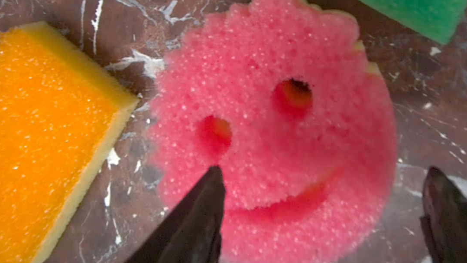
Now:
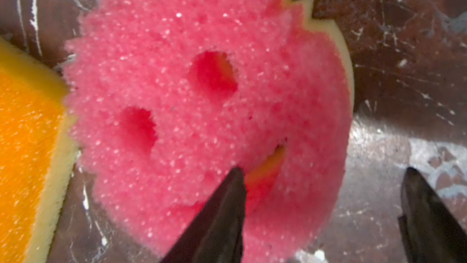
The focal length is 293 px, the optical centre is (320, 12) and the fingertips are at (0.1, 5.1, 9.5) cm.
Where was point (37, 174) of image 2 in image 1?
[80, 165]
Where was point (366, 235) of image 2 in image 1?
[376, 252]
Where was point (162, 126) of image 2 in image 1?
[238, 137]
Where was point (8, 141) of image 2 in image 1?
[58, 131]
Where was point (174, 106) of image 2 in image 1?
[253, 120]
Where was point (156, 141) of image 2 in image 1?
[229, 149]
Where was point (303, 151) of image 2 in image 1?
[360, 172]
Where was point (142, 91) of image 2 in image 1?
[226, 104]
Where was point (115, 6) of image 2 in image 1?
[218, 32]
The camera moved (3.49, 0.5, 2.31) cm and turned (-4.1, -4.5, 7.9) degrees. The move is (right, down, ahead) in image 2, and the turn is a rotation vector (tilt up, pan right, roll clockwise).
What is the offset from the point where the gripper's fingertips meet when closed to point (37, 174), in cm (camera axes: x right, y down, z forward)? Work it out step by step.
Match in image 1: (80, 165)
Lens distortion: small
Corrected for the turn = (80, 165) rotated by (4.1, 4.5, -7.9) degrees = (143, 159)
Disparity in x = 143 − 37 = 106 px
Pixels from centre = 143 − 320 = -177 px
Depth = (focal length × move right − pixels from centre × move ahead) ÷ disparity = (293 × 3.49 − (-177) × 2.31) ÷ 106 = (1022.57 − (-408.87)) ÷ 106 = 1431.44 ÷ 106 = 13.5 cm
Right of the camera ≈ -13.1 cm
Down from the camera ≈ 7.0 cm
From the fingertips = (right, down, depth) − fingertips = (-13.1, 7.0, 13.5) − (0.1, 5.1, 9.5) = (-13.2, 1.9, 4.0) cm
Is that point where the fingertips would close? no
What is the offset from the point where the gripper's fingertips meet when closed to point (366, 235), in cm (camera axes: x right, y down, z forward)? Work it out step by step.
Match in image 1: (376, 252)
Lens distortion: small
Corrected for the turn = (376, 252) rotated by (4.1, 4.5, -7.9) degrees = (427, 213)
Disparity in x = 427 − 366 = 61 px
Pixels from centre = 427 − 320 = 107 px
Depth = (focal length × move right − pixels from centre × move ahead) ÷ disparity = (293 × 3.49 − 107 × 2.31) ÷ 61 = (1022.57 − 247.17) ÷ 61 = 775.4 ÷ 61 = 12.7 cm
Right of the camera ≈ 2.0 cm
Down from the camera ≈ 9.0 cm
From the fingertips = (right, down, depth) − fingertips = (2.0, 9.0, 12.7) − (0.1, 5.1, 9.5) = (1.9, 3.9, 3.2) cm
Is that point where the fingertips would close? no
